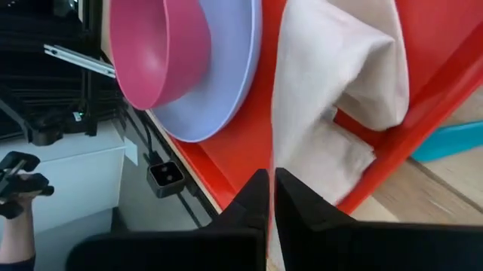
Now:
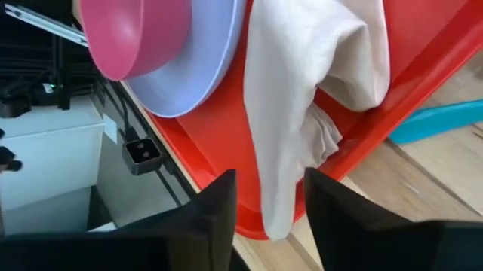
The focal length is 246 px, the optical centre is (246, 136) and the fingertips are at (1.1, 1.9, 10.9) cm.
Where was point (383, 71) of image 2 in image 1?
[402, 90]
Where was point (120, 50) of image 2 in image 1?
[147, 82]
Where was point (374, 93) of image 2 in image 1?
[396, 111]
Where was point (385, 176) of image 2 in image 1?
[411, 195]
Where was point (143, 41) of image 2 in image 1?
[170, 74]
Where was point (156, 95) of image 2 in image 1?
[179, 120]
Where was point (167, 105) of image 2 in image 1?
[190, 130]
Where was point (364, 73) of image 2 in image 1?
[388, 89]
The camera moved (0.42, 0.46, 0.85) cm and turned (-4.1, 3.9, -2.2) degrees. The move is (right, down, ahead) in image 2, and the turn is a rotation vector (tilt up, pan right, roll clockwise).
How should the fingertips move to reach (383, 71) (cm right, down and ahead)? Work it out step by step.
Same point in image 1: (402, 90)
Lens distortion: small
Without the rotation = (402, 90) rotated by (4.1, -3.9, 2.2) degrees = (383, 79)
Disparity in y = 79 - 71 = 8 px, too small to triangulate
Estimated depth ≈ 15.1 cm
Right of the camera = (x - centre x) * depth / focal length = (383 - 246) * 15.1 / 246 = 8.4 cm
Down from the camera = (y - centre y) * depth / focal length = (71 - 136) * 15.1 / 246 = -4.0 cm
Offset = (right, down, depth) - fingertips = (8.4, -4.0, 15.1) - (1.1, 1.9, 10.9) = (7.3, -5.9, 4.2) cm
If I closed now, would that point be between the fingertips? no
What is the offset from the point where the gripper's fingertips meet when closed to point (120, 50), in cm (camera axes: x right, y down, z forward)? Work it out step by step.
Same point in image 1: (147, 82)
Lens distortion: small
Without the rotation = (147, 82) rotated by (4.1, -3.9, 2.2) degrees = (127, 57)
Disparity in x = 127 - 120 = 7 px, too small to triangulate
Estimated depth ≈ 28.8 cm
Right of the camera ≈ -15.0 cm
Down from the camera ≈ -10.3 cm
Offset = (right, down, depth) - fingertips = (-15.0, -10.3, 28.8) - (1.1, 1.9, 10.9) = (-16.1, -12.2, 17.9) cm
If I closed now, would that point be between the fingertips? no
